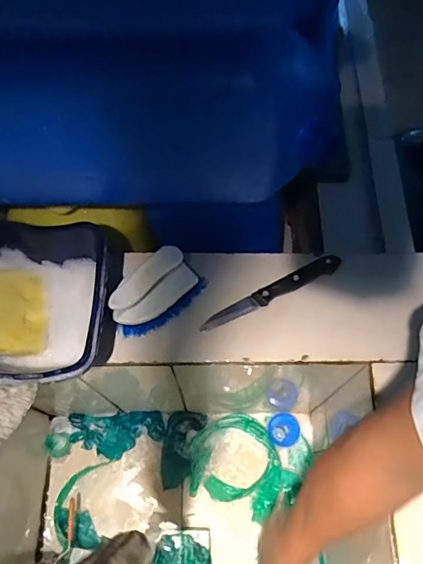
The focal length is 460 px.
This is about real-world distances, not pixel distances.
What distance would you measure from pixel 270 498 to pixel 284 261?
0.44m

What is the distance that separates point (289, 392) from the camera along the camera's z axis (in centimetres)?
82.3

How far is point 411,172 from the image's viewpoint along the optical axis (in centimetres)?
103.1

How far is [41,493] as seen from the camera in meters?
0.77

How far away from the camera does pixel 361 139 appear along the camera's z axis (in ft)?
2.60

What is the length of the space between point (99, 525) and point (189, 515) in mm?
149

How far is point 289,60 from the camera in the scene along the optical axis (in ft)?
1.21

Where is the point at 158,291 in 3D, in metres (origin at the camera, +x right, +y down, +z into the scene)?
(-0.057, 0.011, 0.505)

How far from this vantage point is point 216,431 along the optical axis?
807 millimetres

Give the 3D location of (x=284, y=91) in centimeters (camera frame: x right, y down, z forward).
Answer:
(5.9, -15.3, 38.0)

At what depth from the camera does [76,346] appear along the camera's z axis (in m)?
0.49

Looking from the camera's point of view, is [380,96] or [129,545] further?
[380,96]

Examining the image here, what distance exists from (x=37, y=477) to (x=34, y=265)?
0.45 meters

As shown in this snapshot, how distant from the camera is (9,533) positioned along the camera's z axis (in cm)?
73.8

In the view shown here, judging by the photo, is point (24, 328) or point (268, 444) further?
point (268, 444)

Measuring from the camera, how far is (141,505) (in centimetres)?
76.9

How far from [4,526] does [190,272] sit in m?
0.56

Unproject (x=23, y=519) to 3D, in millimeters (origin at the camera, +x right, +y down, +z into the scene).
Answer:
(-308, 391, 751)

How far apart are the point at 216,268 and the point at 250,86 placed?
231mm

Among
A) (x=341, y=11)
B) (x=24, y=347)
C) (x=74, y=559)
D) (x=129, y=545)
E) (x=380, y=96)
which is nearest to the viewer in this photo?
(x=129, y=545)

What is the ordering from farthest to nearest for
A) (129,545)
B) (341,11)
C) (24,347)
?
1. (341,11)
2. (24,347)
3. (129,545)

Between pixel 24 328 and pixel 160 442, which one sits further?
pixel 160 442

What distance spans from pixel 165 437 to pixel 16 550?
0.29m
